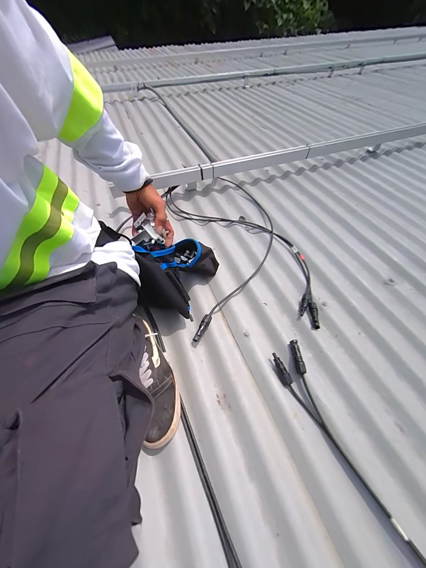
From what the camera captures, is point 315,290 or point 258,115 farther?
point 258,115

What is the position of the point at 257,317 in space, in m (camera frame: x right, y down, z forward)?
(0.113, 0.085, 0.564)

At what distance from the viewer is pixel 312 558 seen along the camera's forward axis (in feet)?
1.059

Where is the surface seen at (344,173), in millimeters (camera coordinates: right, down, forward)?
(599, -500, 998)

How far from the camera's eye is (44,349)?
0.554ft

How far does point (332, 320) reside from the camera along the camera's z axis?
0.561 meters

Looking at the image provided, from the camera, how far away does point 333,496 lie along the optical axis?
364 millimetres

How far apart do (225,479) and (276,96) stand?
252.8cm

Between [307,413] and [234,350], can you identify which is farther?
[234,350]

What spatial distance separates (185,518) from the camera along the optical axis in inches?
13.96

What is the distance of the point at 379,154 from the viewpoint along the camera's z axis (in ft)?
3.693

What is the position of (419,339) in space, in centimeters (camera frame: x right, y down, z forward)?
(49.8, 13.3, 53.0)

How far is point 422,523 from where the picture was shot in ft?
1.116

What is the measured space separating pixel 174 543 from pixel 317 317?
49.0 centimetres

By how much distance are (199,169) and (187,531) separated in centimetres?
95.9

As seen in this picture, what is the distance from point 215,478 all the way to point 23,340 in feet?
1.273

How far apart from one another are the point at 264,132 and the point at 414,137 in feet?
2.548

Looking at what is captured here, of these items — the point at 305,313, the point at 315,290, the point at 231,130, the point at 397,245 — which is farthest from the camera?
the point at 231,130

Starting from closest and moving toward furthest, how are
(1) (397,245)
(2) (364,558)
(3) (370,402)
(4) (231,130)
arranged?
(2) (364,558)
(3) (370,402)
(1) (397,245)
(4) (231,130)

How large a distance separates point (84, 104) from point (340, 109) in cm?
207.1

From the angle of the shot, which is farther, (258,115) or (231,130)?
(258,115)

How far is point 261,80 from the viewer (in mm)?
1915

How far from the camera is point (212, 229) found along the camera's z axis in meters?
0.789
